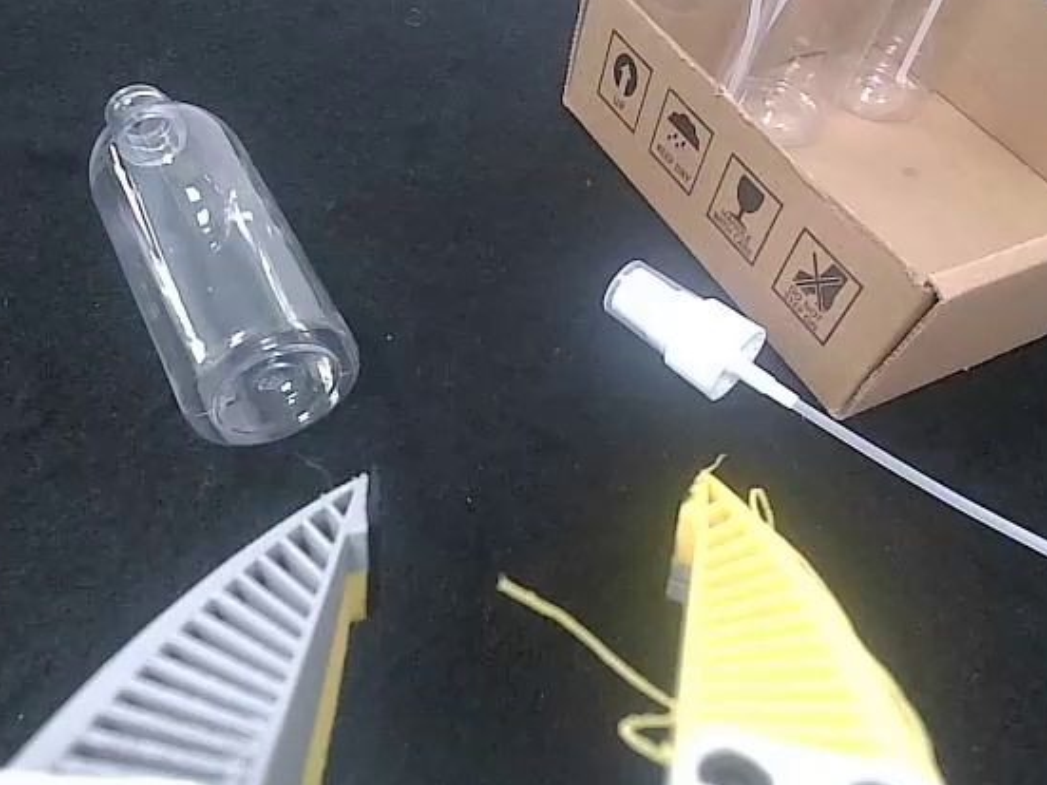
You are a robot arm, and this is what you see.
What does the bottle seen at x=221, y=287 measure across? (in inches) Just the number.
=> 1.7
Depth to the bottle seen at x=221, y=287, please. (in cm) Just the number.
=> 20.1
